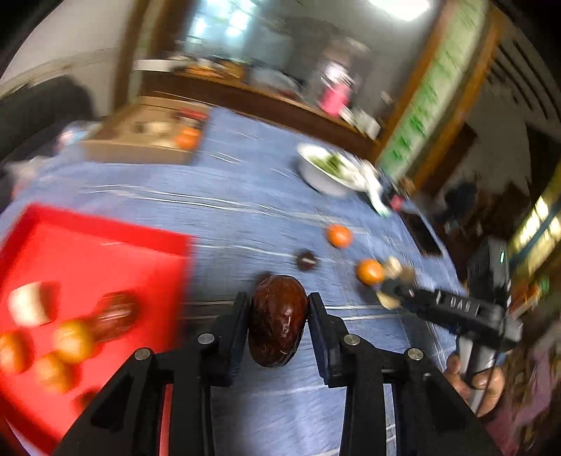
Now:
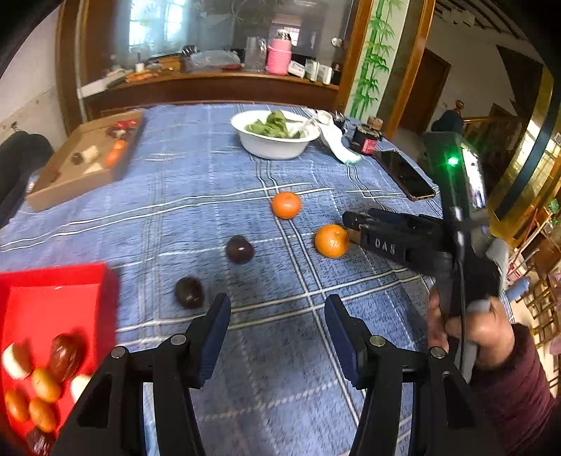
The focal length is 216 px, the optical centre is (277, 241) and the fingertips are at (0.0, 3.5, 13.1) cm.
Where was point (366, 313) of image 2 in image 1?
[387, 330]
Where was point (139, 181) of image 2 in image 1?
[207, 173]
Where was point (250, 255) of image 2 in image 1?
[312, 267]
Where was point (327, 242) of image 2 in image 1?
[368, 271]
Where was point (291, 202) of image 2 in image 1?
[343, 234]
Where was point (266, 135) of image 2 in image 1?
[326, 171]
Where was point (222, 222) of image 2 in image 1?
[287, 234]
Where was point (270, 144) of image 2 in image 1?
[326, 179]
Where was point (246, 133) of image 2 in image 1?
[313, 166]
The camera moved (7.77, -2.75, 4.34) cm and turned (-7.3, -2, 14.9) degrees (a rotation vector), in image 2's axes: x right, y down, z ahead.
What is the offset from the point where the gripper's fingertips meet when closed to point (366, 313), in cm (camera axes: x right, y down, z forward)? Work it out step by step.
In image 1: (387, 330)
Lens distortion: too large to triangulate
Estimated depth ≈ 19.0 cm
Right of the camera ≈ 8.7 cm
Down from the camera ≈ 6.9 cm
Offset = (right, down, depth) - fingertips = (8.7, 6.9, 19.0) - (0.0, 3.5, 13.1) = (8.7, 3.4, 5.9) cm
Between the fingers? no
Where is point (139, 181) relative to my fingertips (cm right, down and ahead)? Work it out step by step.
In image 1: (207, 173)
Lens distortion: too large to triangulate
Estimated depth ≈ 24.9 cm
Right of the camera ≈ -19.3 cm
Down from the camera ≈ -8.4 cm
Offset = (right, down, depth) - fingertips = (-19.3, -8.4, 24.9) - (0.0, 3.5, 13.1) = (-19.3, -11.9, 11.8) cm
Between the fingers? no
